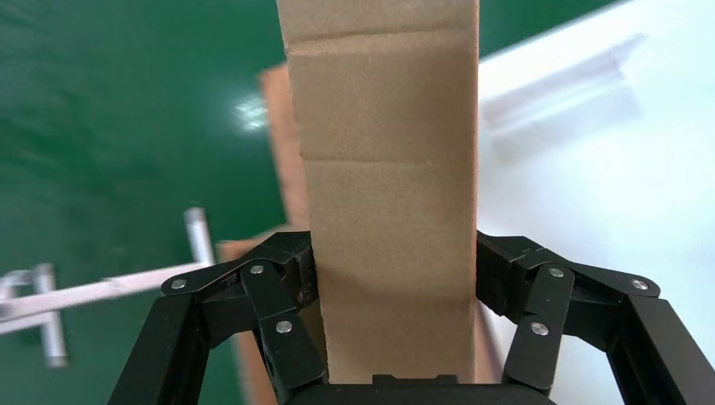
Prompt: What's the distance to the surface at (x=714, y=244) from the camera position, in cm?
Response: Close to 46.3 cm.

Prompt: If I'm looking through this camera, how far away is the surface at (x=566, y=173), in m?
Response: It's 0.526 m away.

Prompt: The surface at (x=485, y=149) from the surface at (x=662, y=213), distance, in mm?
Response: Around 240 mm, point to point.

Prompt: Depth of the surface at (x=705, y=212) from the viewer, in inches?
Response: 18.2 in, roughly.

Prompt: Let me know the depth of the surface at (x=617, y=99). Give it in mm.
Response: 496 mm, roughly.

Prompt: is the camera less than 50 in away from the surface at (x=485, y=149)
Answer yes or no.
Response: Yes.

